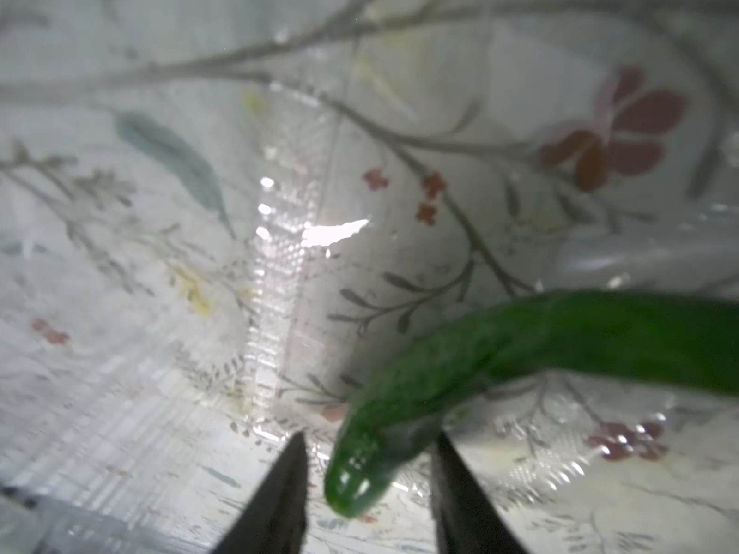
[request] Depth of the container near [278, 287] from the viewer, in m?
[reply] 0.074 meters
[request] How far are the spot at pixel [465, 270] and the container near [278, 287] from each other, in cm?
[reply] 4.3 centimeters
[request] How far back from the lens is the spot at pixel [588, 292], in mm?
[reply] 58 millimeters
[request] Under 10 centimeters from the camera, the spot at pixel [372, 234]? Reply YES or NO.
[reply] YES
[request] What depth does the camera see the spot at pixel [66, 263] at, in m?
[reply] 0.085 meters
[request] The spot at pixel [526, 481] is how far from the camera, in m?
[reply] 0.100 meters
